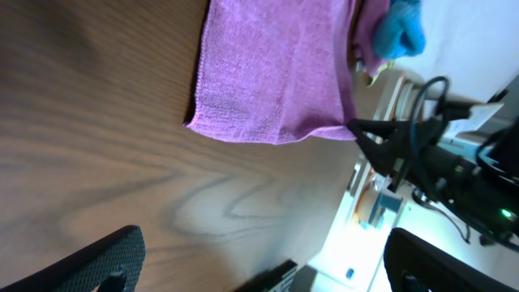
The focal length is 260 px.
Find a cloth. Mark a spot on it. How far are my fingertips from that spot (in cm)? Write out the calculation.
Where the fingertips would meet: at (259, 239), depth: about 9.5 cm
Cloth: at (399, 37), depth: about 46.6 cm
Ahead = object depth - fingertip depth = 46.6 - 9.5 = 37.1 cm
Right of the fingertips: about 24.6 cm
Down from the fingertips: about -22.7 cm
Total distance = sqrt(ahead^2 + right^2 + down^2) = sqrt(37.1^2 + 24.6^2 + (-22.7)^2) = 50.0 cm
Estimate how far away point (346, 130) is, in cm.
36.7
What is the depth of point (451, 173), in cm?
27.7
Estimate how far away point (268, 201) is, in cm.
41.4
